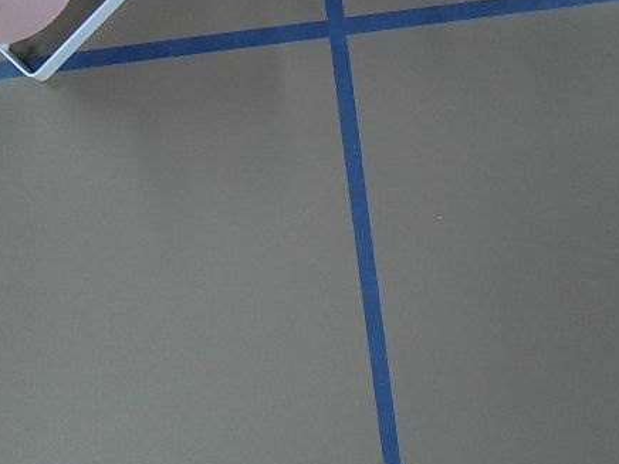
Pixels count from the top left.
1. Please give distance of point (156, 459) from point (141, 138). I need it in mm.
186
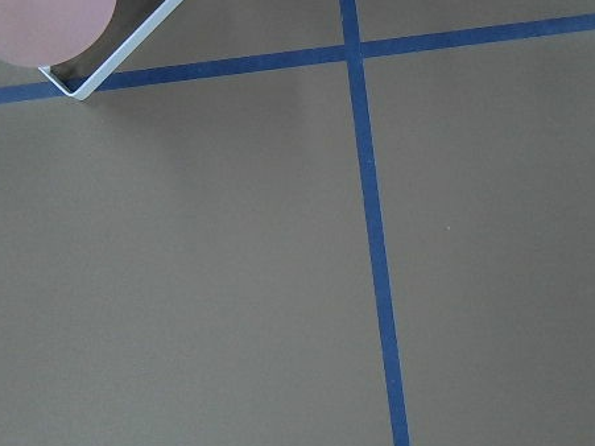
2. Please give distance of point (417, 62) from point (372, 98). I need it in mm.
35
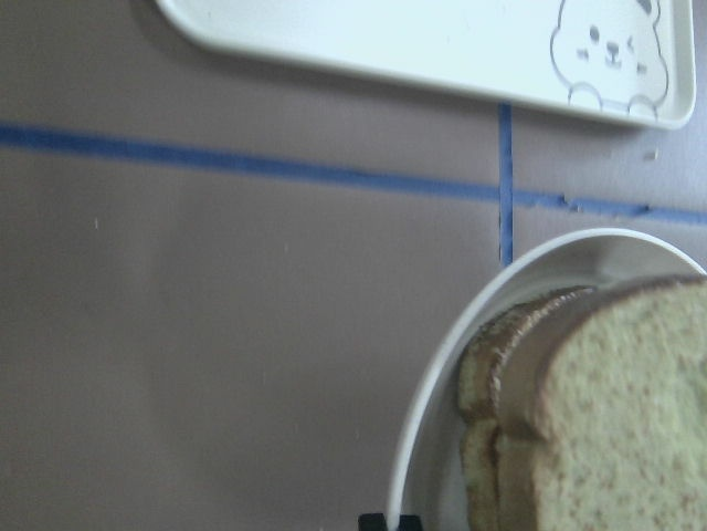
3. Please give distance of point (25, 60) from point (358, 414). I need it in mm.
229
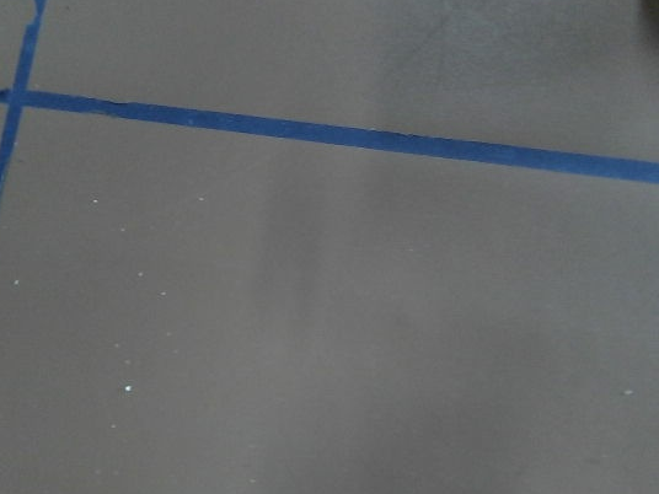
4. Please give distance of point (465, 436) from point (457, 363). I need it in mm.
35
